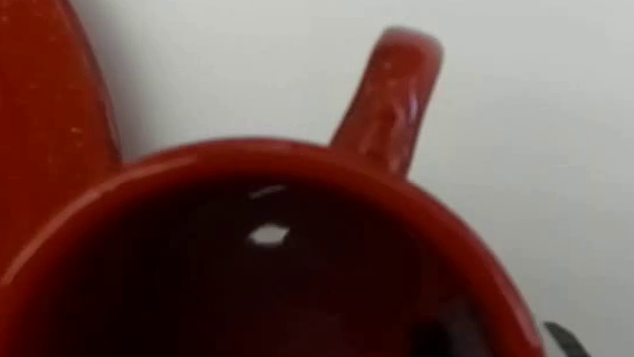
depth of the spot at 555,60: 11 inches
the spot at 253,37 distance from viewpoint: 11 inches
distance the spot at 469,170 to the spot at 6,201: 6 inches
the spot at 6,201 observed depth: 12 inches
